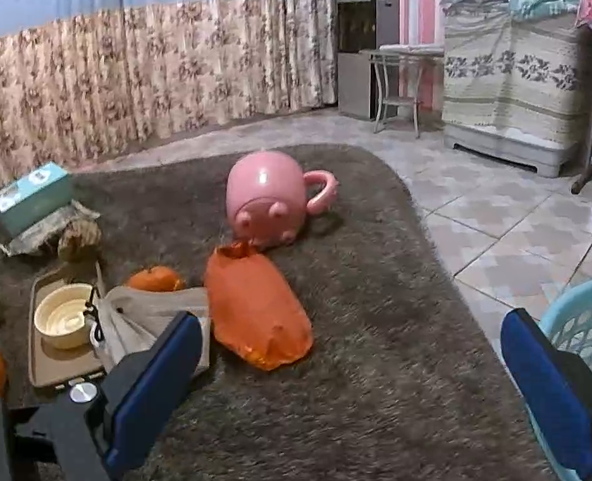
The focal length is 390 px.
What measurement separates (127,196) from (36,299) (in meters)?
0.196

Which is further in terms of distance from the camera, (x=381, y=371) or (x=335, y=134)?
(x=335, y=134)

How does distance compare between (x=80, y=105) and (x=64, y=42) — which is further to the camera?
(x=80, y=105)

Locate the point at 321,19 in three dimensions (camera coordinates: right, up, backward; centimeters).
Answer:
(15.7, 170.0, -266.4)

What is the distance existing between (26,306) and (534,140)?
202.7cm

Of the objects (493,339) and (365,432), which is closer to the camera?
(365,432)

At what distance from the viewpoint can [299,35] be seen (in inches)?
104.31

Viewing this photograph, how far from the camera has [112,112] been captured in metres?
2.190

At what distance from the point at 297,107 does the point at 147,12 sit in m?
1.387

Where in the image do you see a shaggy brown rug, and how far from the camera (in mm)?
(348, 418), 195 mm

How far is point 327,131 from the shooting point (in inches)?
98.57

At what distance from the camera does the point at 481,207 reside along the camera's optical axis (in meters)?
1.442

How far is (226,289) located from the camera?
279 millimetres

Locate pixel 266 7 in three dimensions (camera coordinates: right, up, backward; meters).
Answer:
(-0.259, 1.652, -2.435)

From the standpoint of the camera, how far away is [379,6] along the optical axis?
235.0 centimetres

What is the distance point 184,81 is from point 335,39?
1.247 metres

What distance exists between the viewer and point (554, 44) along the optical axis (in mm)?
1337

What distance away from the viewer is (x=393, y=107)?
264.5 centimetres
